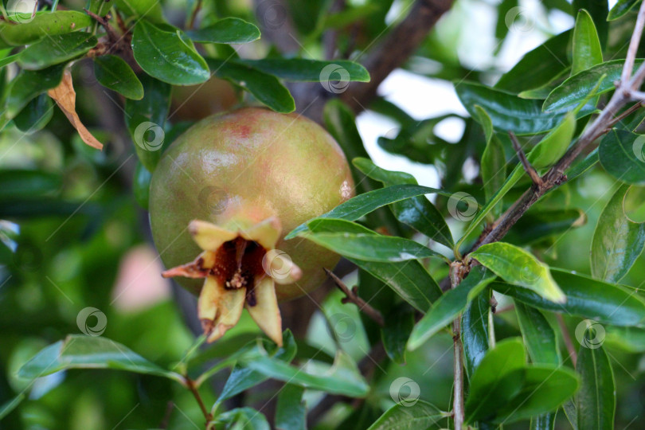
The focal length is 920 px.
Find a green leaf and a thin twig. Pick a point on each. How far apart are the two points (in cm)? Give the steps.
Green leaf: pixel (90, 358), depth ≈ 30.7 cm
Thin twig: pixel (356, 299), depth ≈ 37.4 cm
Offset across the image ≈ 9.2 cm
Depth offset = 37.4 − 30.7 = 6.7 cm
Straight-line distance = √(offset across the image² + depth offset²) = √(9.2² + 6.7²) = 11.4 cm
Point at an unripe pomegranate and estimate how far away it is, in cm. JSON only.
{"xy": [245, 213], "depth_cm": 33.3}
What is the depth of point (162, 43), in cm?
35.7
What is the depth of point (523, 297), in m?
0.32
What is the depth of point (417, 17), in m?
0.47
